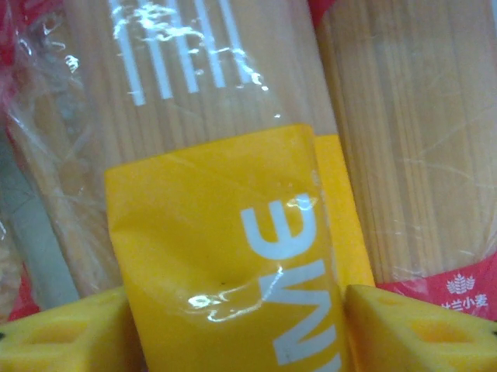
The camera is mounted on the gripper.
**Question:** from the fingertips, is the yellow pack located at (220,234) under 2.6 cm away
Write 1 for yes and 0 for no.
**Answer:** 0

